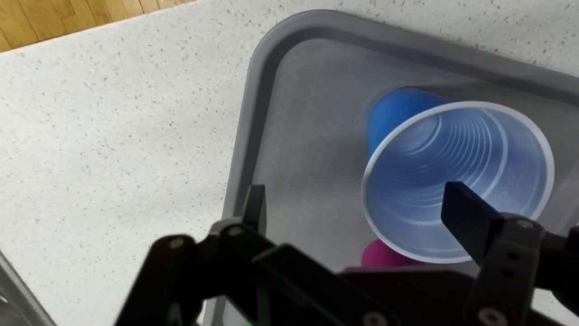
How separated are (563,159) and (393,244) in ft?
0.670

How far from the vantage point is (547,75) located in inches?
9.51

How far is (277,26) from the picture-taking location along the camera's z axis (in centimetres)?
24.1

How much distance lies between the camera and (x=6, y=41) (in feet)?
3.874

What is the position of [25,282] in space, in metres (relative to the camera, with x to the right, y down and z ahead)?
(-0.334, 0.153, 0.412)

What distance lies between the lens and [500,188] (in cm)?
19.7

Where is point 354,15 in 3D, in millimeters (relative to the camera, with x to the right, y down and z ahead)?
(46, -106, 244)

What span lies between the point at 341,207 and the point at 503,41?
18.8 cm

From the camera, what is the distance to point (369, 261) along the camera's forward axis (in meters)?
0.317

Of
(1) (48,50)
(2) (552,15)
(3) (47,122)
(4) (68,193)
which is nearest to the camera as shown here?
(2) (552,15)

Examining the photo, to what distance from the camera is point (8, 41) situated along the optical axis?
1.180 meters

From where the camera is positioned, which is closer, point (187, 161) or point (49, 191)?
point (187, 161)

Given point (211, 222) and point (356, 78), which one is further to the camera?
point (211, 222)

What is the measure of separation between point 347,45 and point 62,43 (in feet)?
0.775

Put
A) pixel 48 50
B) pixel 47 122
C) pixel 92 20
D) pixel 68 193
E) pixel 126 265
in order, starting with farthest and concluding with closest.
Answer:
pixel 92 20 > pixel 126 265 > pixel 68 193 > pixel 47 122 > pixel 48 50

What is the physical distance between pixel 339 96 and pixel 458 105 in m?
0.131

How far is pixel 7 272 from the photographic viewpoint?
0.408 meters

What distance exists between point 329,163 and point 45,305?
16.52 inches

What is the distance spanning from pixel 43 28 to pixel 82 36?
46.05 inches

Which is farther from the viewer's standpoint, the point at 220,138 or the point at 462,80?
the point at 220,138

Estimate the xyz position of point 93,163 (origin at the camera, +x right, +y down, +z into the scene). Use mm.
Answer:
(-196, 4, 327)

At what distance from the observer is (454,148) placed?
0.247m

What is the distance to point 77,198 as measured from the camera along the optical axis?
1.141 feet
